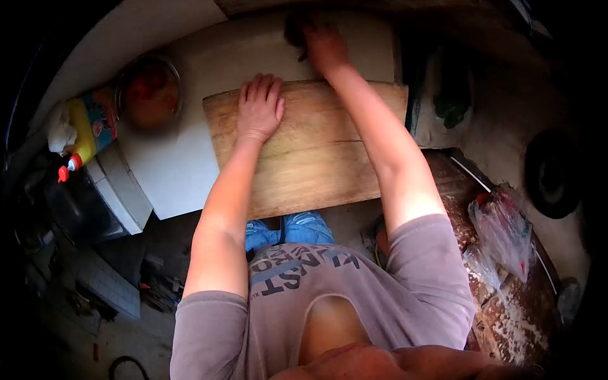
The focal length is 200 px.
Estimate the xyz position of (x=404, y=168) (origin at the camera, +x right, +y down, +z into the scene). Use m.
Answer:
(0.146, -0.041, 0.244)

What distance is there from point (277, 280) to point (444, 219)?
0.232m

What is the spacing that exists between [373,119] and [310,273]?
0.242 m

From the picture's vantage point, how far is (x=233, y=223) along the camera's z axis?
0.275 metres

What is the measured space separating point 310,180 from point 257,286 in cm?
34.9

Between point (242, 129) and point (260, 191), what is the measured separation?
190 millimetres

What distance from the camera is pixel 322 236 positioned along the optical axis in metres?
0.638

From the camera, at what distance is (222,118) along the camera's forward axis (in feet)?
1.224

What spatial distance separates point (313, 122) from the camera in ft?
1.406

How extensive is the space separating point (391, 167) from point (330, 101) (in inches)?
8.80

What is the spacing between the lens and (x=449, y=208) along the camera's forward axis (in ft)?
2.115

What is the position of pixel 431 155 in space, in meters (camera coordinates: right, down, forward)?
(0.867, -0.281, 1.054)

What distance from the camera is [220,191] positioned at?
28.4 cm

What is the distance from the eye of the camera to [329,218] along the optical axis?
62.35 inches

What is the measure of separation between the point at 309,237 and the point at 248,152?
376 millimetres

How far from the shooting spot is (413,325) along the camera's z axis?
13.9 cm

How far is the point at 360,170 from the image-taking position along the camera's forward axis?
1.754 feet

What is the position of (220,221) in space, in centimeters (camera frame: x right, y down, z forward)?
(-10.9, 3.3, 25.2)
